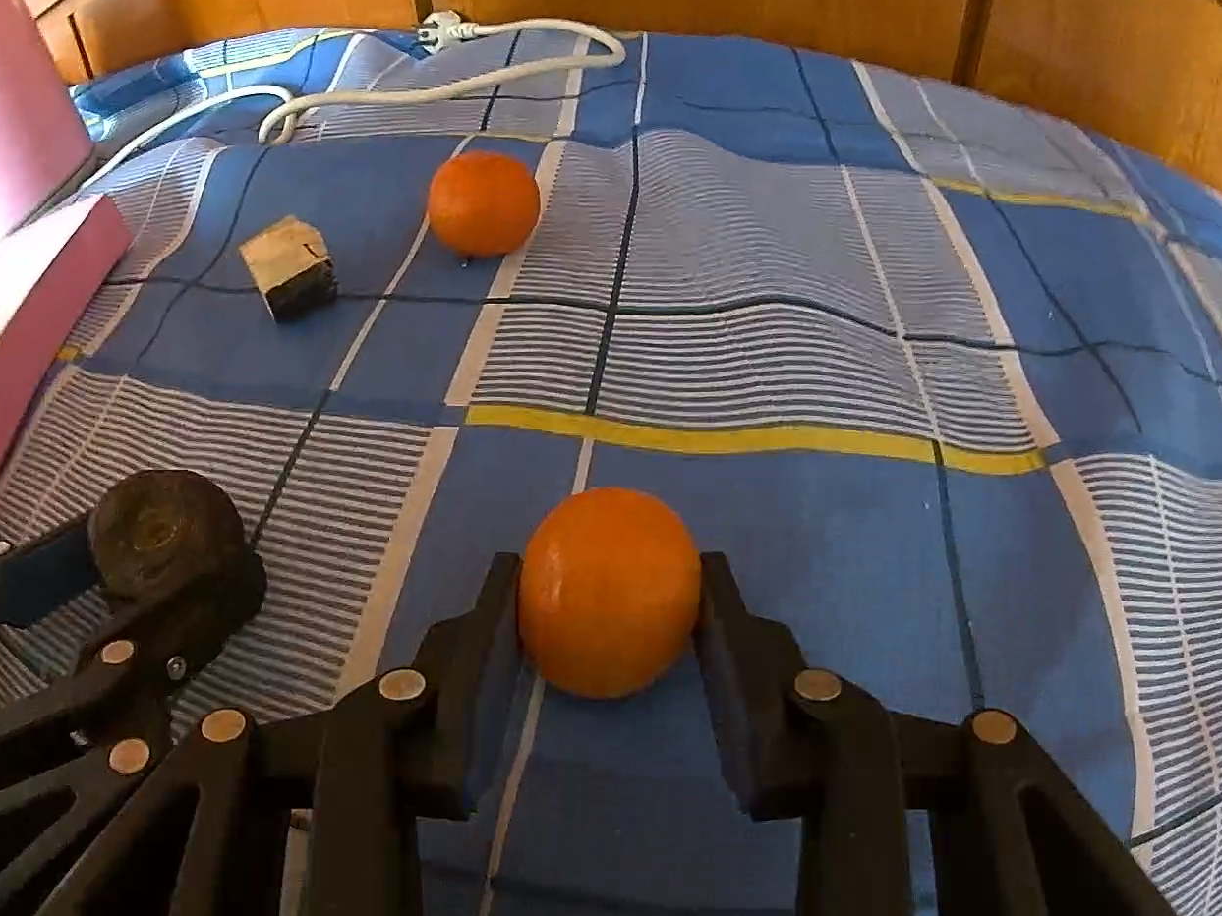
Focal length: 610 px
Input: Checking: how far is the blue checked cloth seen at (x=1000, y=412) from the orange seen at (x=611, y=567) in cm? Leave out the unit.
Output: 13.0
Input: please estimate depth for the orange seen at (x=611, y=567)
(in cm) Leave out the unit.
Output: 10.0
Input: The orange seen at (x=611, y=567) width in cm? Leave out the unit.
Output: 3.2
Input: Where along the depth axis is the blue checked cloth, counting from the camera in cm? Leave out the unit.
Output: 15.3
